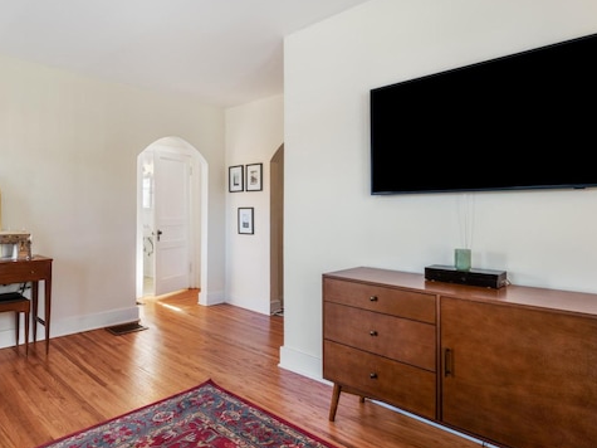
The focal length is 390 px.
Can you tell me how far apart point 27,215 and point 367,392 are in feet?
11.1

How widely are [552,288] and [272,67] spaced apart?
291 cm

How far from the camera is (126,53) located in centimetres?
329

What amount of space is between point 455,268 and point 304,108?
1612 mm

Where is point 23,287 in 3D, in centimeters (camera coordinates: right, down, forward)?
(-257, 59, 350)

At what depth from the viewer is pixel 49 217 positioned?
144 inches

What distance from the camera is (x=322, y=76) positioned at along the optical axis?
9.25 ft

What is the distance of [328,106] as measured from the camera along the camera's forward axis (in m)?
2.79

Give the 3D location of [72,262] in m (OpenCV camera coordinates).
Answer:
(-2.30, 0.39, 3.82)

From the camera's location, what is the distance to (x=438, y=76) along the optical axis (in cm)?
222

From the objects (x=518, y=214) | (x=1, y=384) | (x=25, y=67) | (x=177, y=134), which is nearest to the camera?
(x=518, y=214)

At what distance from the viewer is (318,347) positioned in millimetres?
2892

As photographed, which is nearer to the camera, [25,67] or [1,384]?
[1,384]

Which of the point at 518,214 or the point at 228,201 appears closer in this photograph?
the point at 518,214

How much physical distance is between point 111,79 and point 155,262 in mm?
2565

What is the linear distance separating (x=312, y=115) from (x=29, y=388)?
279 centimetres

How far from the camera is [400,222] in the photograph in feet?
8.05

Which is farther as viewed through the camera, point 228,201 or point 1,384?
point 228,201

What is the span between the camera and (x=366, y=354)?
2146 mm

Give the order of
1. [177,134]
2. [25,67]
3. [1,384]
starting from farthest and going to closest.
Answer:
[177,134] > [25,67] > [1,384]

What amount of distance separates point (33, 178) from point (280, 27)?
2.69m

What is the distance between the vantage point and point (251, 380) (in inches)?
112

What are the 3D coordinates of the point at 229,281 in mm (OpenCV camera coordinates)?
(-939, 763, 5182)
